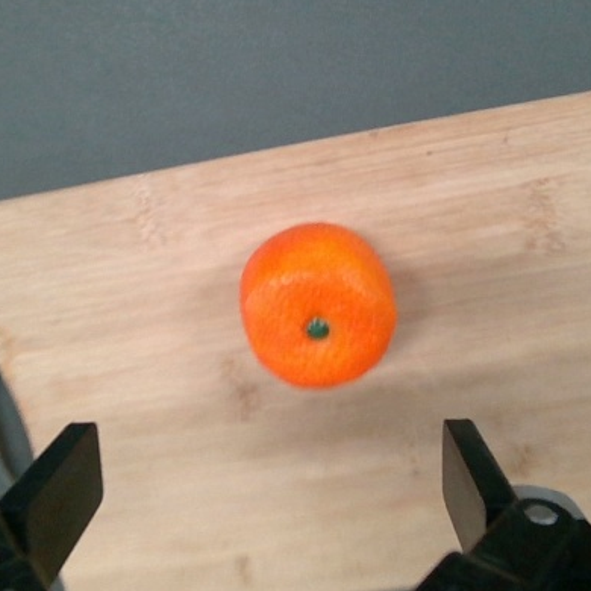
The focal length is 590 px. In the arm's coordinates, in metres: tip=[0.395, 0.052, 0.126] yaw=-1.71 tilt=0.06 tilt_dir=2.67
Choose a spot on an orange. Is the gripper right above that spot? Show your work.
Orange: pixel (317, 305)
Where the gripper would land: (288, 366)
Gap right in the image ≈ 0.012 m
Gap up in the image ≈ 0.026 m
Image right, in the arm's axes = (cos(yaw), sin(yaw)) = (cos(-1.71), sin(-1.71)) = (-0.139, -0.990)
Image up, in the arm's axes = (-sin(yaw), cos(yaw)) = (0.990, -0.139)
Move = gap right * image right + gap up * image up = 0.012 * (-0.139, -0.990) + 0.026 * (0.990, -0.139) = (0.024, -0.015) m
Target = tip + move = (0.395, 0.052) + (0.024, -0.015) = (0.419, 0.037) m
Distance to move = sqrt(0.024^2 + (-0.015)^2) = 0.028 m
Lined up (within 0.02 m)? 0.028 >= 0.02, so no
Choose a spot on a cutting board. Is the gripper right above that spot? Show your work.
Cutting board: pixel (512, 218)
Where the gripper would land: (288, 366)
Gap right in the image ≈ 0.104 m
Gap up in the image ≈ 0.052 m
Image right, in the arm's axes = (cos(yaw), sin(yaw)) = (cos(-1.71), sin(-1.71)) = (-0.139, -0.990)
Image up, in the arm's axes = (-sin(yaw), cos(yaw)) = (0.990, -0.139)
Move = gap right * image right + gap up * image up = 0.104 * (-0.139, -0.990) + 0.052 * (0.990, -0.139) = (0.037, -0.110) m
Target = tip + move = (0.395, 0.052) + (0.037, -0.110) = (0.432, -0.058) m
Distance to move = sqrt(0.037^2 + (-0.110)^2) = 0.116 m
Lined up (within 0.02 m)? 0.116 >= 0.02, so no
